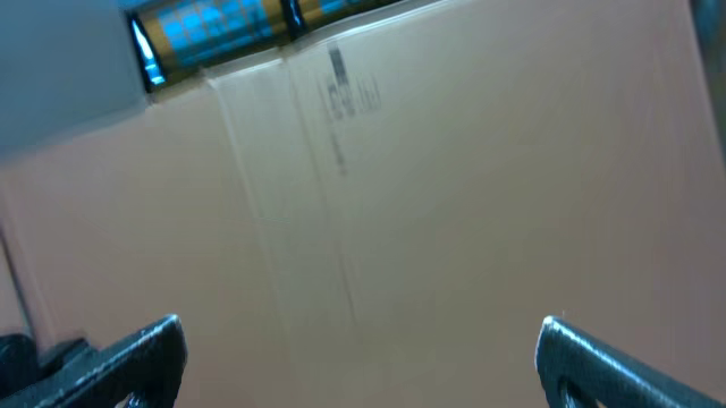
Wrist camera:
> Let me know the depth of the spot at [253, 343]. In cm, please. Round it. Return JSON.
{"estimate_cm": 76}
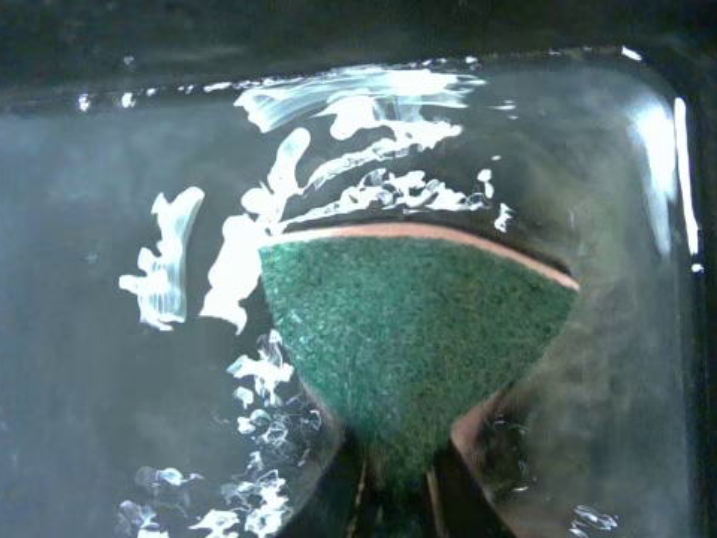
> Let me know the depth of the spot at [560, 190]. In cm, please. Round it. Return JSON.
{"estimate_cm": 10}
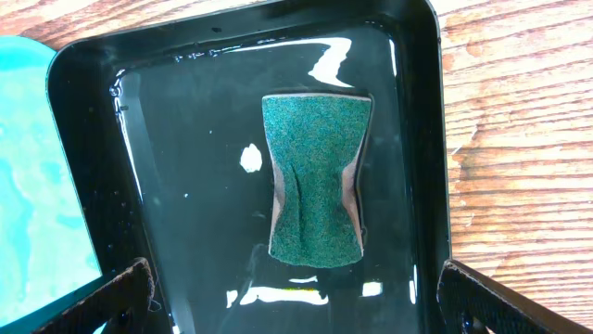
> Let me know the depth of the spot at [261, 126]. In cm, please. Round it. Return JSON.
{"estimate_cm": 18}
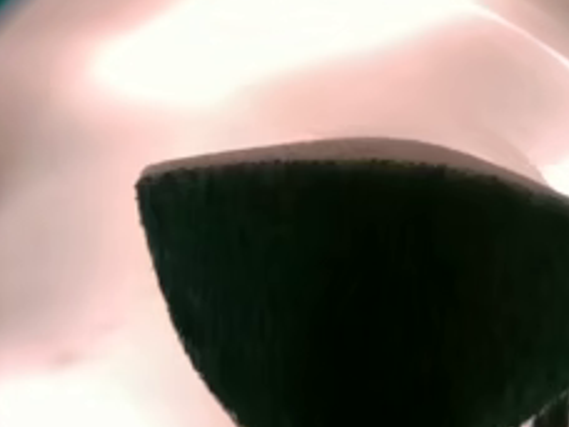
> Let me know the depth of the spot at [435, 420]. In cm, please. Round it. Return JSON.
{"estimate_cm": 7}
